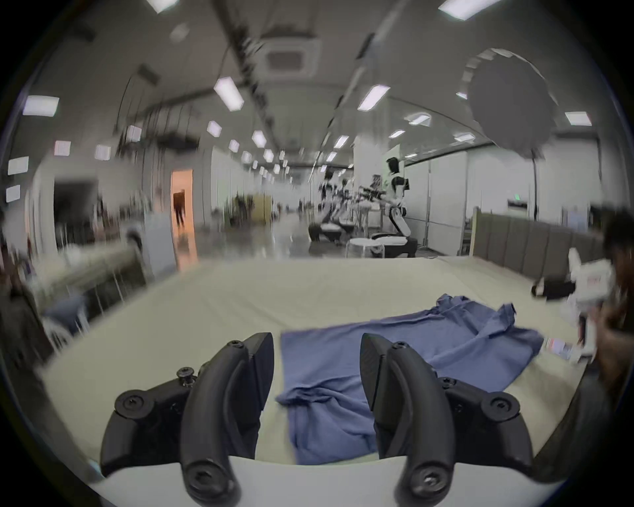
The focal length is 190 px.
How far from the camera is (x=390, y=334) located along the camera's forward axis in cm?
40.6

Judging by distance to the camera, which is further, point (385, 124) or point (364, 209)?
point (385, 124)

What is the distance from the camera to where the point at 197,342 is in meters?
0.362

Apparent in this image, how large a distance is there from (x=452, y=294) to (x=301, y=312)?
22.89 inches

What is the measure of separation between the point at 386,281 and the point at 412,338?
39.8 cm

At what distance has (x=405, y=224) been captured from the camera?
8.784 ft

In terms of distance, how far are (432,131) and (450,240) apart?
749.4 centimetres

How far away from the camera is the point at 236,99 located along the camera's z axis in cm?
320.1

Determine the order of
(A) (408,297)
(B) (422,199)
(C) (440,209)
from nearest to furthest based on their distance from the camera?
(A) (408,297), (C) (440,209), (B) (422,199)

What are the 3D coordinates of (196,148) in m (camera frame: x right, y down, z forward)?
(-4.698, -4.129, 5.544)

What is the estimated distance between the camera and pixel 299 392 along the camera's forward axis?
0.260 meters

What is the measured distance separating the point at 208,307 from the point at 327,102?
7962 millimetres

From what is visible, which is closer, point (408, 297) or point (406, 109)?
point (408, 297)

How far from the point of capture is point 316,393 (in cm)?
25.8

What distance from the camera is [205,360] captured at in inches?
12.22

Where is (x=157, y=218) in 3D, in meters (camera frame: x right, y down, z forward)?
(-2.108, -0.477, 1.858)

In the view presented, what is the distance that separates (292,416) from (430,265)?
107.8 centimetres

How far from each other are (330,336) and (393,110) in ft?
28.979

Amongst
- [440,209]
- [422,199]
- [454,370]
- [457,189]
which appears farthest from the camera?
[422,199]

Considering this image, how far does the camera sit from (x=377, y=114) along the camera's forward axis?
5.221 meters

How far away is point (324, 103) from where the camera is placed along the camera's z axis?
5.769m

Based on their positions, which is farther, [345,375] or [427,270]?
[427,270]

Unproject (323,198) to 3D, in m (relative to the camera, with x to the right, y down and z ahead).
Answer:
(0.133, -1.209, 3.934)
